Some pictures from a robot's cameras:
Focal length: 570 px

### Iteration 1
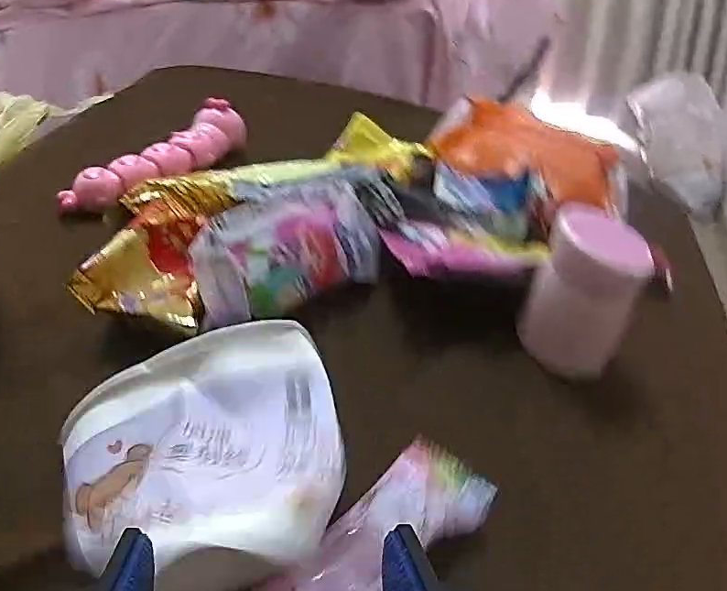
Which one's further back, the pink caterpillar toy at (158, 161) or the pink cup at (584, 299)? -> the pink caterpillar toy

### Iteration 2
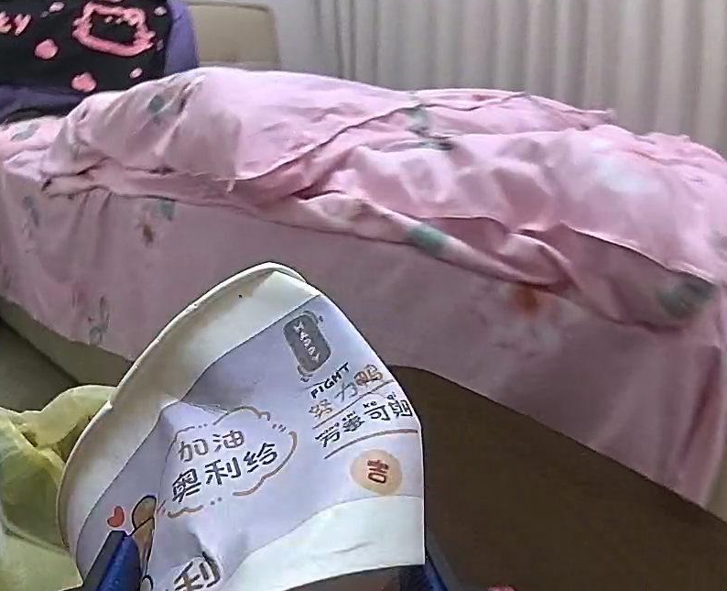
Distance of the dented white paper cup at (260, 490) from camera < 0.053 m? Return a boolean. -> false
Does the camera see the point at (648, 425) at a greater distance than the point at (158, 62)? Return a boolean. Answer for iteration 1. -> false
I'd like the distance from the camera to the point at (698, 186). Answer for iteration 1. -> approx. 1.570 m

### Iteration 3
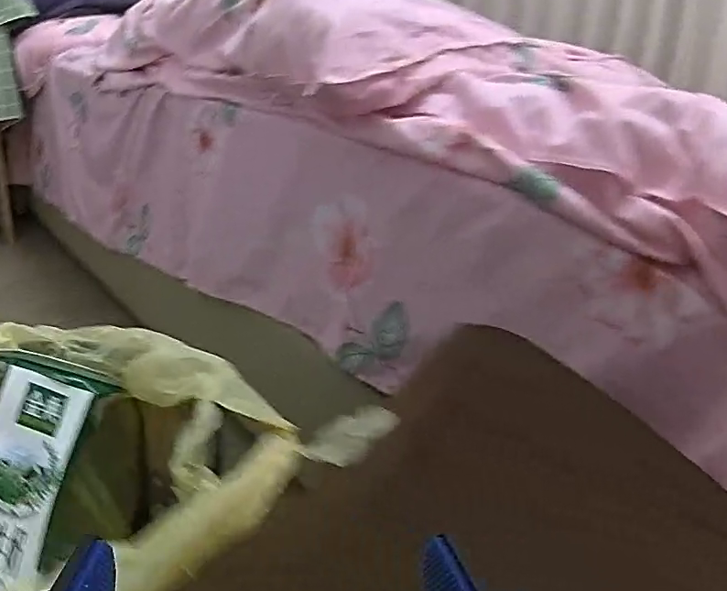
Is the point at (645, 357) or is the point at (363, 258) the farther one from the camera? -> the point at (363, 258)
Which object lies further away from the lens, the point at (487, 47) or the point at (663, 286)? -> the point at (487, 47)

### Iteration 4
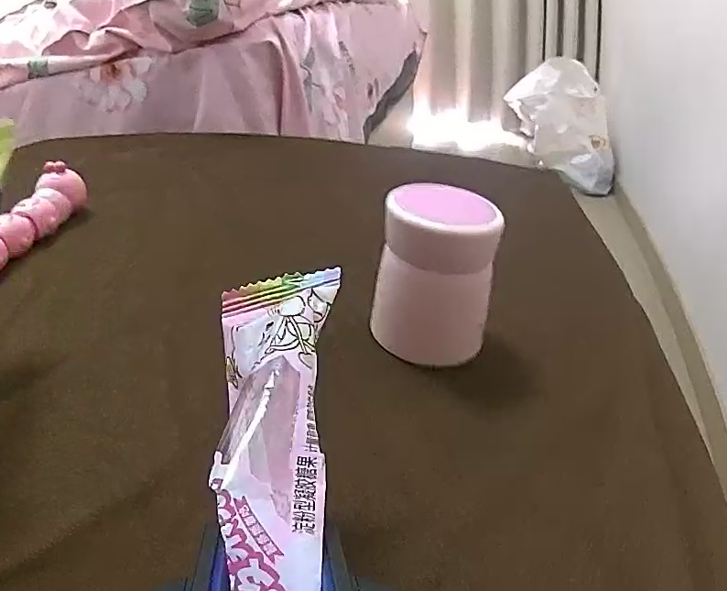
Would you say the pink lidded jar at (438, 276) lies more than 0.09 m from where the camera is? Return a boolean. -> true
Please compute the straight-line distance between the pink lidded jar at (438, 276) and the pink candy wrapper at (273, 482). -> approx. 0.139 m
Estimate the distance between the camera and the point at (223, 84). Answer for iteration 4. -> approx. 0.580 m
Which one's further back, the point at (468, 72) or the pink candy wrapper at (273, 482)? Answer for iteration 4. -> the point at (468, 72)
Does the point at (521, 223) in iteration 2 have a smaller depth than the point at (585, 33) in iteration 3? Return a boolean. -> true
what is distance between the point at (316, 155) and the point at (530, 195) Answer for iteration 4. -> approx. 0.181 m
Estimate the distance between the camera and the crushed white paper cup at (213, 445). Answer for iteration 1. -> approx. 0.141 m
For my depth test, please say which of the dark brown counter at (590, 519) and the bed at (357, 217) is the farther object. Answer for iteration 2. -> the bed
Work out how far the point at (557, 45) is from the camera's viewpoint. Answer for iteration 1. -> approx. 2.045 m
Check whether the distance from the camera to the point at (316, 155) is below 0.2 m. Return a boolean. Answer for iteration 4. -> false
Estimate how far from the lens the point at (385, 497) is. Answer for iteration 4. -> approx. 0.182 m
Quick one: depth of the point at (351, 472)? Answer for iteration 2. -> approx. 0.099 m
